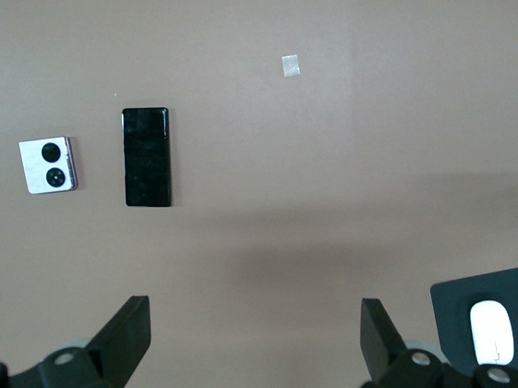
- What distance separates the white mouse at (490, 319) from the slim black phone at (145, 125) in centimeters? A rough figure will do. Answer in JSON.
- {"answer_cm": 61}
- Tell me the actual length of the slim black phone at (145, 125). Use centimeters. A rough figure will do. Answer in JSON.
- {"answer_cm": 15}
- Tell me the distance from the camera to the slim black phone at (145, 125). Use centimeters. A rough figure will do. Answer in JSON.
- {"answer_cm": 56}
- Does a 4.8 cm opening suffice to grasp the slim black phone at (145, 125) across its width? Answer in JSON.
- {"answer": false}
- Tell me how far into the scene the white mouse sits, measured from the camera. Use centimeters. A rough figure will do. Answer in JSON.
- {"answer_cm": 55}
